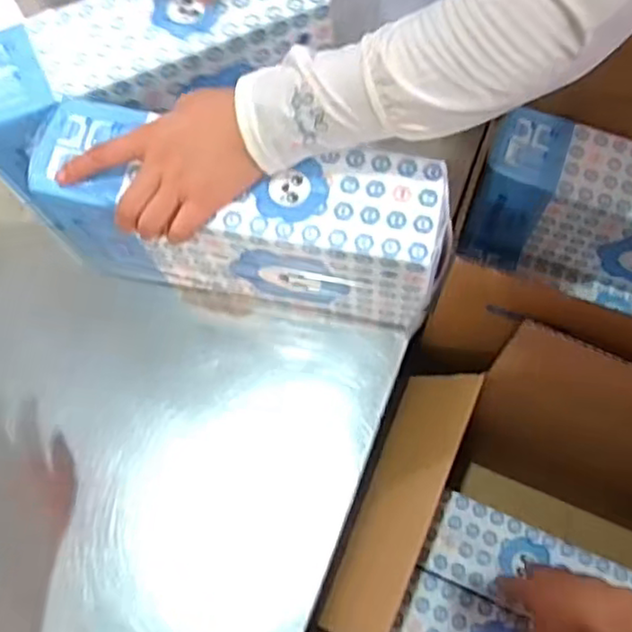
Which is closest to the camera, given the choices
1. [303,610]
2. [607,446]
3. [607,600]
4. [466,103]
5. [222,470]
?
[466,103]

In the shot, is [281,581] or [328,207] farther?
[281,581]

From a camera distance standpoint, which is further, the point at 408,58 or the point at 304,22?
the point at 304,22

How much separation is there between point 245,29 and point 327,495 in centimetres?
41.1

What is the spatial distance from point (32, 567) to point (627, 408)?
904 mm

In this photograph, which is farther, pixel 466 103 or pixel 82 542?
pixel 82 542

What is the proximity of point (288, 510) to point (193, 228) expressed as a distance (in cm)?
26.9

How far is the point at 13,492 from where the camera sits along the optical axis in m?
0.61

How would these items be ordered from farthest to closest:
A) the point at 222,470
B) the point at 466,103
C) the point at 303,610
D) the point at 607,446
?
the point at 607,446 > the point at 222,470 > the point at 303,610 > the point at 466,103

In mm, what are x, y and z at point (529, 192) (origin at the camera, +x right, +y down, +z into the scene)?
(224, -130, 680)

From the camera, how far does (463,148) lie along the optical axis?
0.70 metres

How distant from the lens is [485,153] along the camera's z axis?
67.1 cm

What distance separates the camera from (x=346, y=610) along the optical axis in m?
0.57

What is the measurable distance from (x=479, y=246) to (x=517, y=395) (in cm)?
68.6

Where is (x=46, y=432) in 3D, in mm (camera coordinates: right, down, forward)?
(-244, 106, 624)

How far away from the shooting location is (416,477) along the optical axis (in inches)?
23.72

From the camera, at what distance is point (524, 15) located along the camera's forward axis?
387mm

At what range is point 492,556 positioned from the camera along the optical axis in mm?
693

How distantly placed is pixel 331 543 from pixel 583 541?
432mm

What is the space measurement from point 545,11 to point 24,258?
0.67m

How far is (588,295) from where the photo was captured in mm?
797

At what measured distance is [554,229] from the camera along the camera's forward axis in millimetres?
723

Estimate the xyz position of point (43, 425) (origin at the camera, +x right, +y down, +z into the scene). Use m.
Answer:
(-0.246, 0.100, 0.625)
